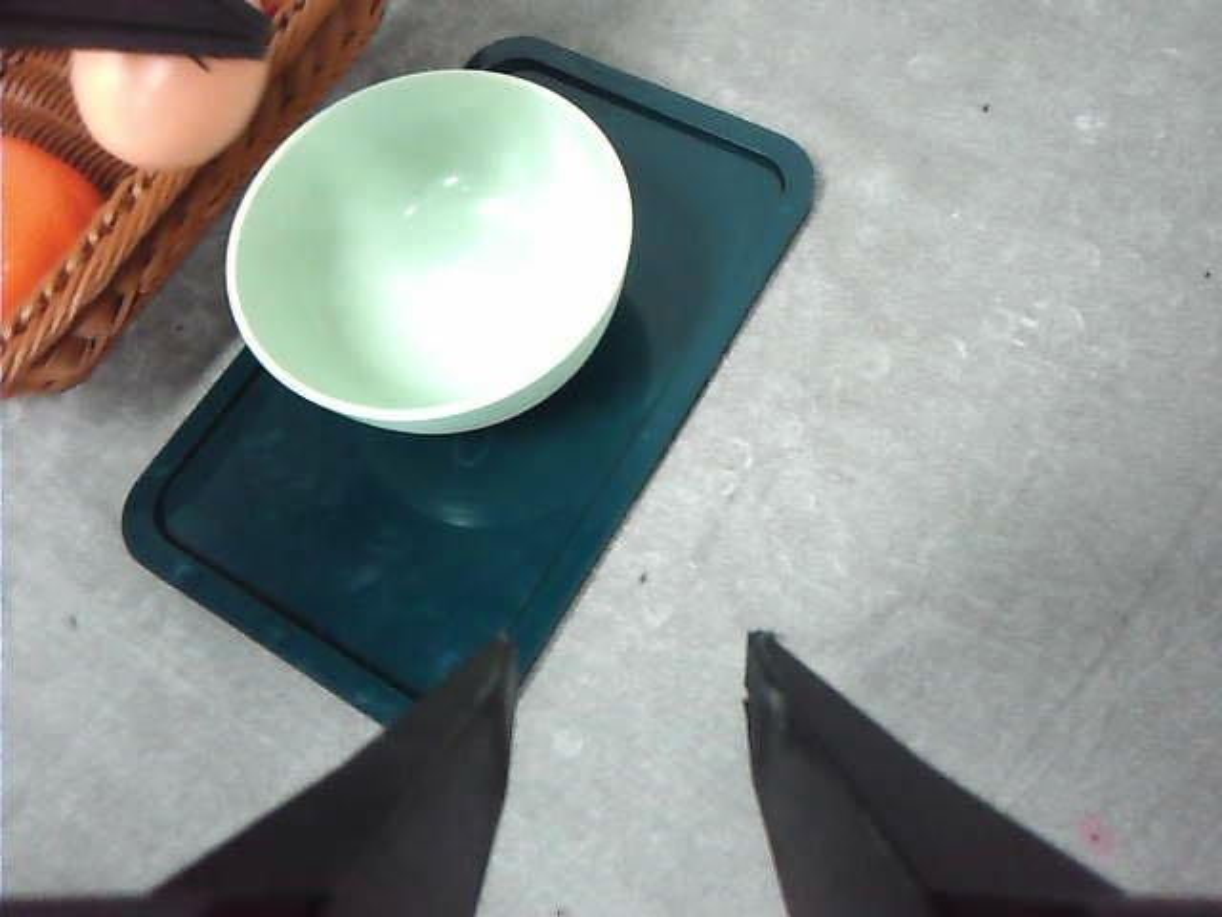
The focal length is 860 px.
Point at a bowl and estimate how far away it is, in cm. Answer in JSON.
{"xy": [426, 262], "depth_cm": 33.7}
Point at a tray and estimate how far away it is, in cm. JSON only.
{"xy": [371, 553], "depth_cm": 30.8}
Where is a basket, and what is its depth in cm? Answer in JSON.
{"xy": [155, 214], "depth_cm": 30.2}
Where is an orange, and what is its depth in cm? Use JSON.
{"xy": [48, 201], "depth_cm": 30.9}
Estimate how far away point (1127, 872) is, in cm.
25.8
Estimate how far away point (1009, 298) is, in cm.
32.6
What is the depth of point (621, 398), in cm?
32.2
